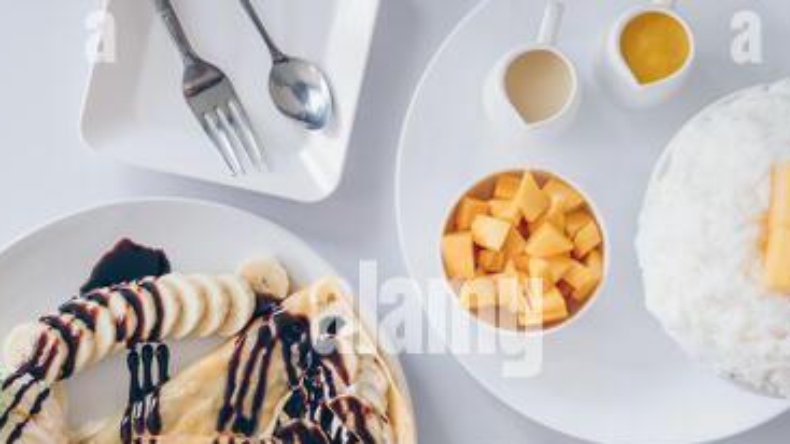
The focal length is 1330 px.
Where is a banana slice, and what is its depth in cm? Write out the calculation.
Position in the image: (97, 326)
Edge pixels: (80, 298), (110, 352)
Size in the image = √((110 - 80)² + (352 - 298)²) = 62 px
Real size ≈ 3.1 cm
Distance = focal length · real size / size in the image = 1330 · 3.1 / 62 = 66.5 cm
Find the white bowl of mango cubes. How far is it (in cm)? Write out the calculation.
Position in the image: (524, 253)
Edge pixels: (446, 223), (605, 283)
Size in the image = √((605 - 446)² + (283 - 223)²) = 170 px
Real size ≈ 8.1 cm
Distance = focal length · real size / size in the image = 1330 · 8.1 / 170 = 63.4 cm
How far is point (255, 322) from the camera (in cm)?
67.0
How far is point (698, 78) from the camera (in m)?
0.650
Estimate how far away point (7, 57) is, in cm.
69.2
